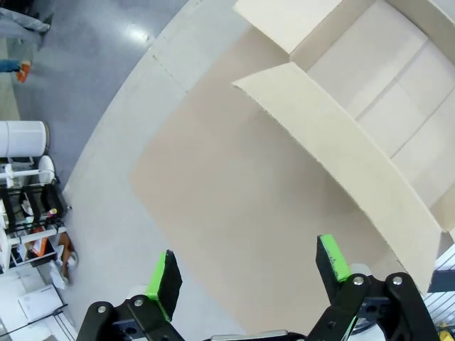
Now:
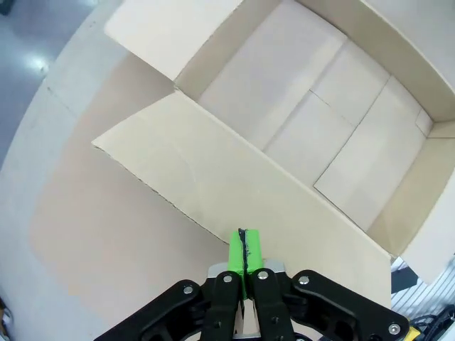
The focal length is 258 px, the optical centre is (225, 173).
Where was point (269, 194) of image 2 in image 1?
[354, 145]
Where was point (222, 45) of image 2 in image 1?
[326, 32]
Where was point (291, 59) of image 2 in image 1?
[380, 51]
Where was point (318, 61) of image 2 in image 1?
[403, 56]
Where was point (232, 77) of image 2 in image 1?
[332, 60]
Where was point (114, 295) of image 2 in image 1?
[200, 232]
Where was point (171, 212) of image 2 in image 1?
[269, 163]
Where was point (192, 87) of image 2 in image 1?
[300, 62]
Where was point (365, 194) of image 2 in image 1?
[431, 176]
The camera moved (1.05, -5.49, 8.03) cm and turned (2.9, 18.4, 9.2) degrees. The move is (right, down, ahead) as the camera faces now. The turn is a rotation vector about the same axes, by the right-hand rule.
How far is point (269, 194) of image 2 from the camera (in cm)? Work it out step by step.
Same point in image 1: (354, 145)
Lens distortion: too large to triangulate
Depth by eye ≈ 24.2 cm
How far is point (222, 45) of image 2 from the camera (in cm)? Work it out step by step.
Same point in image 1: (326, 32)
Lens distortion: too large to triangulate
Depth by eye ≈ 31.0 cm
